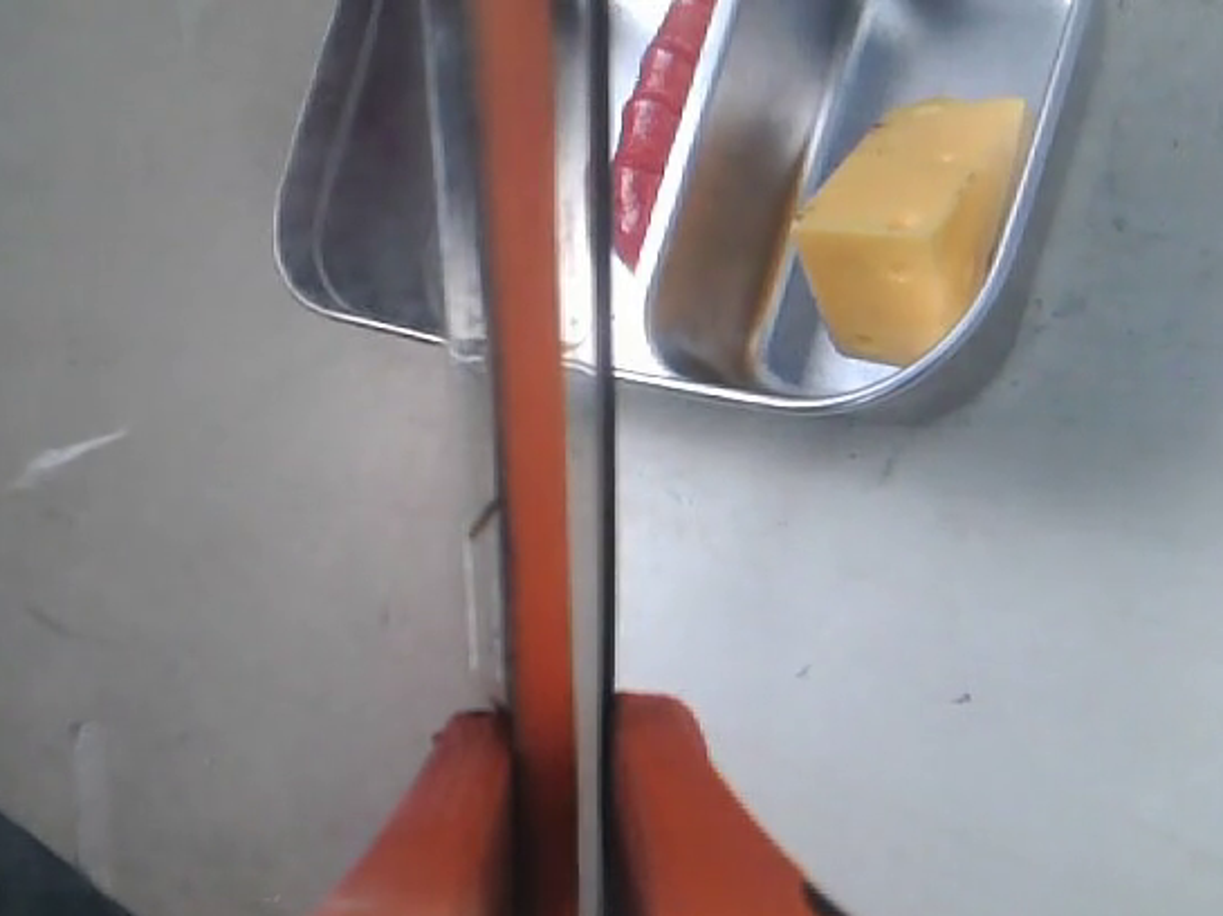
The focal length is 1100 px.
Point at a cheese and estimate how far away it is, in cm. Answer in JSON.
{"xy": [912, 227], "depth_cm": 24.6}
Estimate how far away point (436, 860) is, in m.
0.085
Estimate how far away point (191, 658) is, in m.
0.424
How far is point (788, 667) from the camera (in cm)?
29.1
